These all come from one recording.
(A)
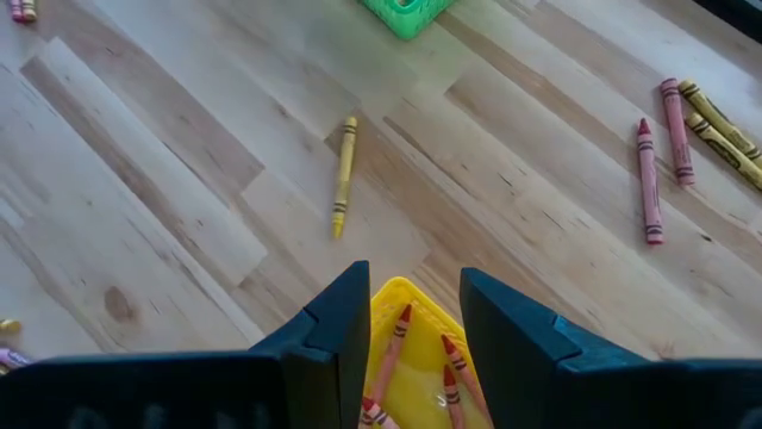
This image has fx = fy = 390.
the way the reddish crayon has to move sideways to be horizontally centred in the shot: left.
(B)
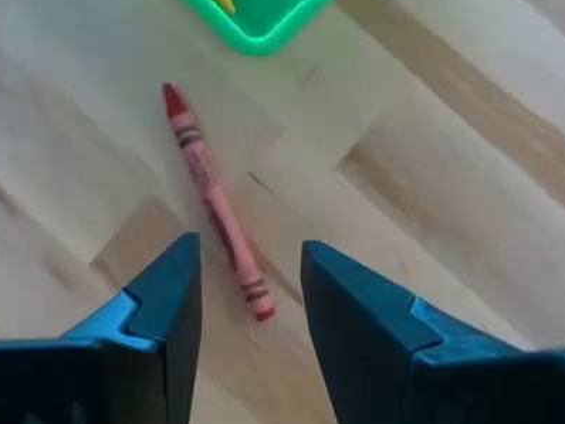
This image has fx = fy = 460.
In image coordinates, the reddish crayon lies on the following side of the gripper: left.
